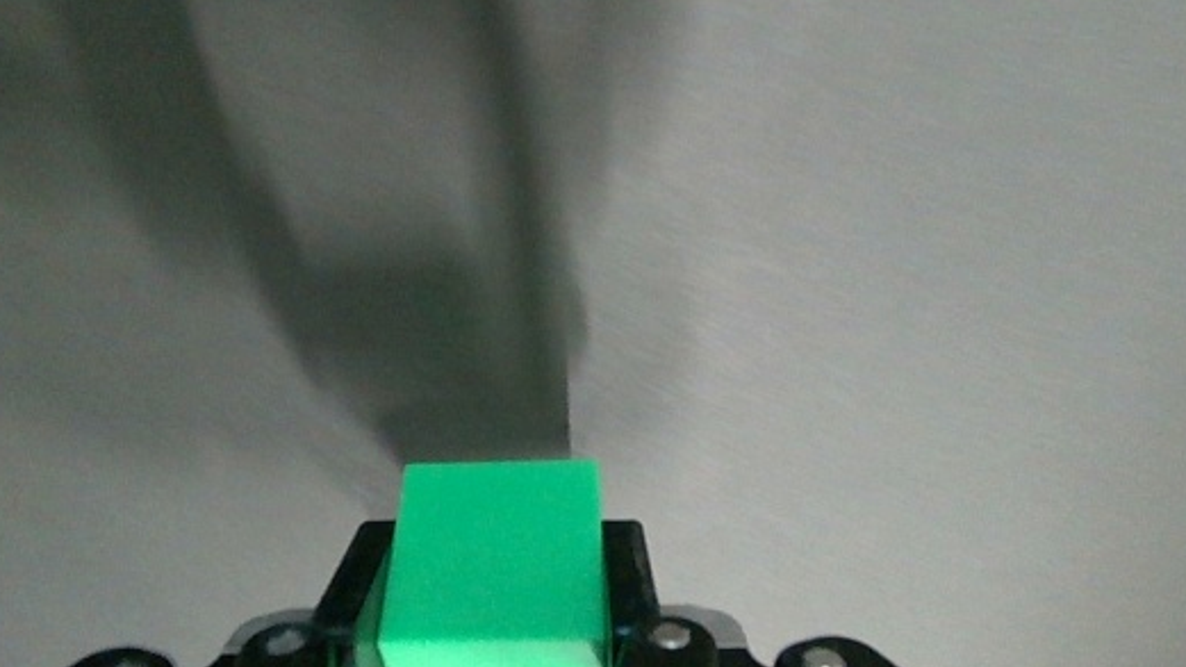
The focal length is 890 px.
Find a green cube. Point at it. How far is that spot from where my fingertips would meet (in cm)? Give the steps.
Where the fingertips would meet: at (502, 609), depth ≈ 16.4 cm
Green cube: at (492, 606), depth ≈ 13.5 cm
Forward = object depth - fingertip depth = 13.5 - 16.4 = -2.9 cm
Right of the fingertips ≈ 0.0 cm
Down from the fingertips ≈ -1.1 cm
Total distance = √(forward² + right² + down²) = √((-2.9)² + 0.0² + (-1.1)²) = 3.1 cm
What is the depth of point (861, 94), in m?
0.130
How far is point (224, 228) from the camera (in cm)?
13.9
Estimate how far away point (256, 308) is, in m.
0.149
